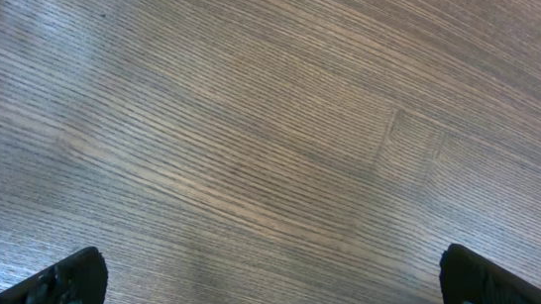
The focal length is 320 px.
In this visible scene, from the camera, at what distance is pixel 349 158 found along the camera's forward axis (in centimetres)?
19.2

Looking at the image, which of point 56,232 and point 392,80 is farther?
point 392,80

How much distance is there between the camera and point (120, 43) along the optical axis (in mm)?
169

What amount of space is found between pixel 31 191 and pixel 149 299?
80 mm

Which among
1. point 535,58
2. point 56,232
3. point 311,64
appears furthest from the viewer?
point 535,58

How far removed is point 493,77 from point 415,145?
77 mm

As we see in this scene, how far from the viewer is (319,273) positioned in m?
0.187

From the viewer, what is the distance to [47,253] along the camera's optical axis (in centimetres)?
15.9

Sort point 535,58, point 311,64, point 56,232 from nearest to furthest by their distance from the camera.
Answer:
point 56,232
point 311,64
point 535,58

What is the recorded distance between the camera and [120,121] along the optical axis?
0.550 ft

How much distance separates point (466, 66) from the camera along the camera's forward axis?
21.0 centimetres

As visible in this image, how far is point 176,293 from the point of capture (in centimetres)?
17.1

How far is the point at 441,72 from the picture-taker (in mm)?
206

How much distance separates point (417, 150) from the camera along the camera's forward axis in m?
0.202

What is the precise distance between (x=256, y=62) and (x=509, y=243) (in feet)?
0.676

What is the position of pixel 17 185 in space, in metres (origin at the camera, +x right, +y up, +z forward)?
(-0.124, -0.017, 0.158)

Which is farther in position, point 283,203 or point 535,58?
point 535,58

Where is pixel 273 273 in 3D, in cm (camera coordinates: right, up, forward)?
(0.2, -6.9, 18.1)

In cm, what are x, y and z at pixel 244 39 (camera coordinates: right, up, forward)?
(-1.5, 6.4, 18.1)

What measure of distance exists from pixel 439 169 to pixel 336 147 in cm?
7.2

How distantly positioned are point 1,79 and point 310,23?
164 millimetres

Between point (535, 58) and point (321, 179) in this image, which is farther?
point (535, 58)

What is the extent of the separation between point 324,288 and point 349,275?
17mm
